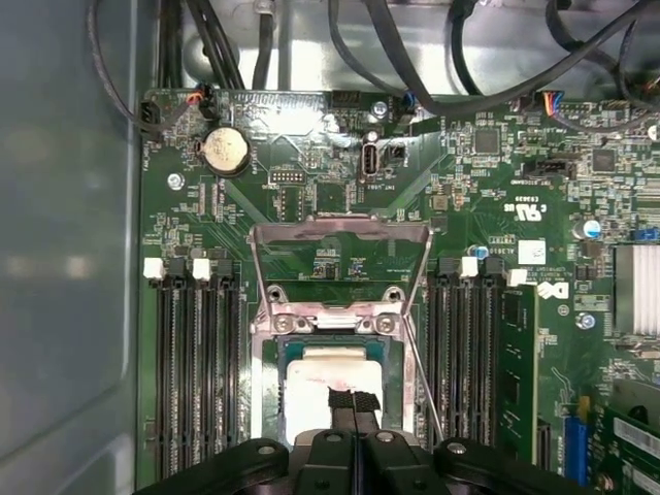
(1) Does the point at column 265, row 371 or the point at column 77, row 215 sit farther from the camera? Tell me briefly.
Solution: Probably the point at column 265, row 371.
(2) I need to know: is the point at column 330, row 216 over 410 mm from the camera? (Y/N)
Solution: N
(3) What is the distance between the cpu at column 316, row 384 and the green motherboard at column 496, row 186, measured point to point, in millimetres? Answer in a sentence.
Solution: The distance is about 126 mm.
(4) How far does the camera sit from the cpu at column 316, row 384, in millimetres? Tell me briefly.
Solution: Somewhere near 181 mm.
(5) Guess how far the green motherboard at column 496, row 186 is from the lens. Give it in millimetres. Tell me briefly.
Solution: 195 mm or so.
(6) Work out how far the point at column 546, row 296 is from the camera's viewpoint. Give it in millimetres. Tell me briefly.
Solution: About 196 mm.
